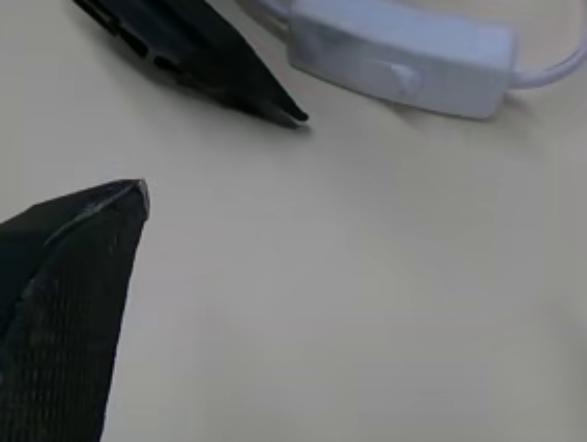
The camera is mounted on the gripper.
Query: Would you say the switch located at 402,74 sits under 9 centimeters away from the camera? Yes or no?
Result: No.
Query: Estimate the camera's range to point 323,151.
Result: 21.2 centimeters.
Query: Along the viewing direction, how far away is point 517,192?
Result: 21.0 centimeters.
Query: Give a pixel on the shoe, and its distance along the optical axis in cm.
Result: I don't see a shoe.
